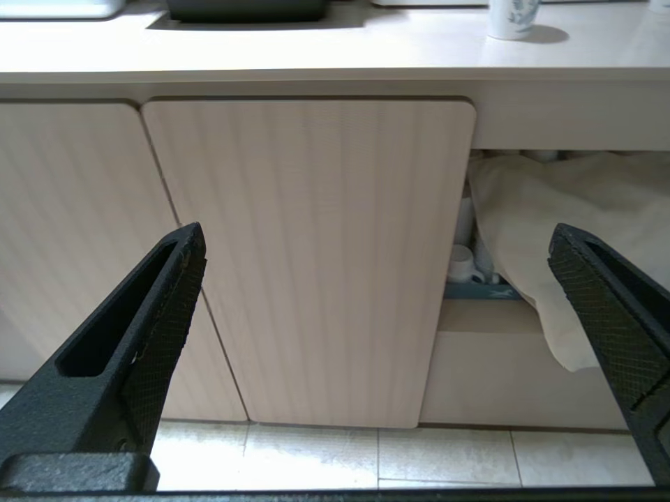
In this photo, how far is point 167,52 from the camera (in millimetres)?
578

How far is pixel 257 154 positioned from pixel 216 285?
276mm

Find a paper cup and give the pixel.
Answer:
(511, 17)

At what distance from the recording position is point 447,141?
56.3 centimetres

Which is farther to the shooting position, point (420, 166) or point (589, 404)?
point (589, 404)

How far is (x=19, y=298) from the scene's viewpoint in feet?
2.775

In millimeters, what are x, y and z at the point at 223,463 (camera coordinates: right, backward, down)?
(-267, -1090, 510)

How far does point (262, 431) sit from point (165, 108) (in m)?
0.848

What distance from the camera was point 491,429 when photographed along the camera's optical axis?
111.2 cm

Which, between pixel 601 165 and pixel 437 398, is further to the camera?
pixel 437 398

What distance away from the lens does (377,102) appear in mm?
536

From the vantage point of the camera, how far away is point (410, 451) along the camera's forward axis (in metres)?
1.086

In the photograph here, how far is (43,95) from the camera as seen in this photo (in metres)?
0.568

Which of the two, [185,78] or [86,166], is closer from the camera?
[185,78]

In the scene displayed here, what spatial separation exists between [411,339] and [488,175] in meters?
0.340

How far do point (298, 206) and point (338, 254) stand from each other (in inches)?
4.23

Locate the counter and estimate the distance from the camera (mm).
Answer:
(313,49), 568 mm

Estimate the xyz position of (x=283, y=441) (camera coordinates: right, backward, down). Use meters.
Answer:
(-0.127, -1.115, 0.468)

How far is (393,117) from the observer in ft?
1.798

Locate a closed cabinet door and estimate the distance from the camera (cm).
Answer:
[313,259], 71.8 cm
